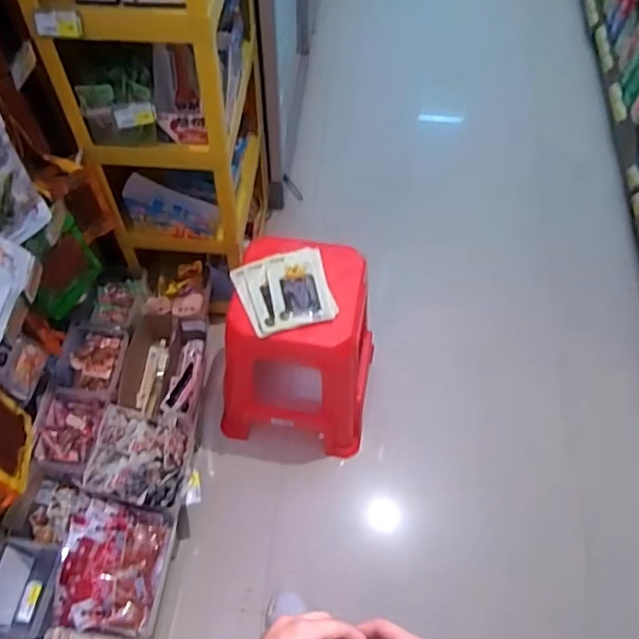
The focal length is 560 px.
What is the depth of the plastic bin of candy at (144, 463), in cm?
137.5
